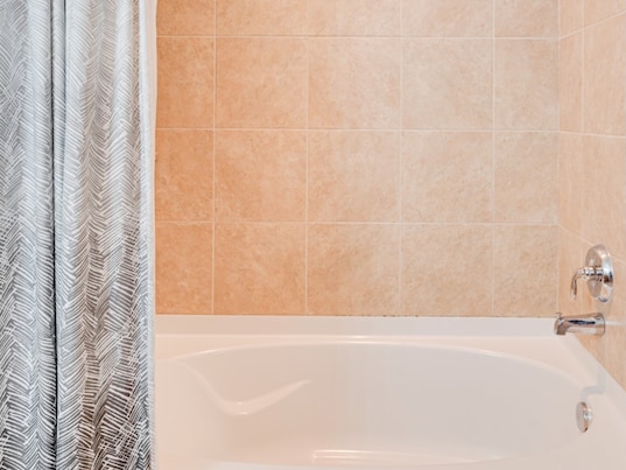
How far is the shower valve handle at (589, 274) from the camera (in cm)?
191.7
